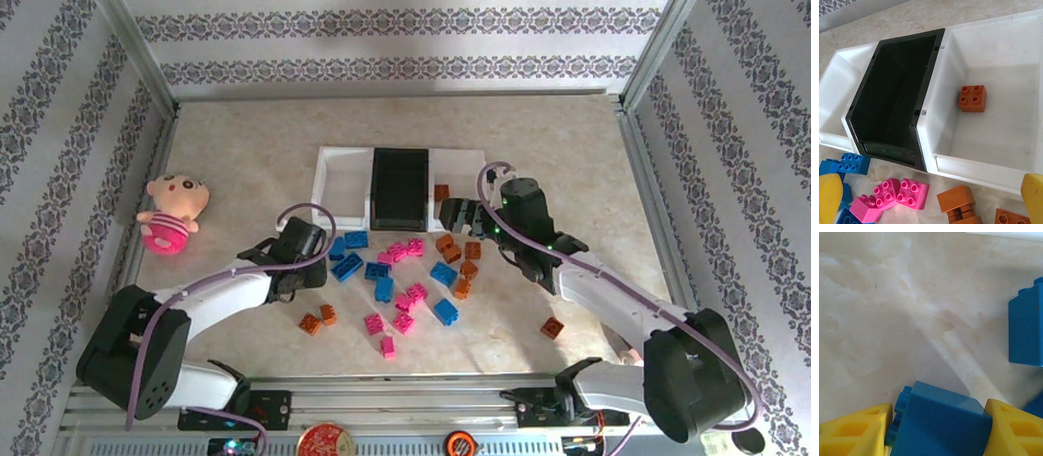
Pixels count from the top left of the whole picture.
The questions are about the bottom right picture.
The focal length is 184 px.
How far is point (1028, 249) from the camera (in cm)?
11.6
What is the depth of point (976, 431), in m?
0.077
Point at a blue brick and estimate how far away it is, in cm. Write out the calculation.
Position in the image: (939, 425)
Edge pixels: (902, 417), (986, 443)
Span in the image = sqrt((986 - 902)^2 + (443 - 417)^2) = 88 px
True span ≈ 3.7 cm
Distance from the camera = focal length * true span / span in the image = 184 * 3.7 / 88 = 7.7 cm
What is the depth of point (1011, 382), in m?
0.112
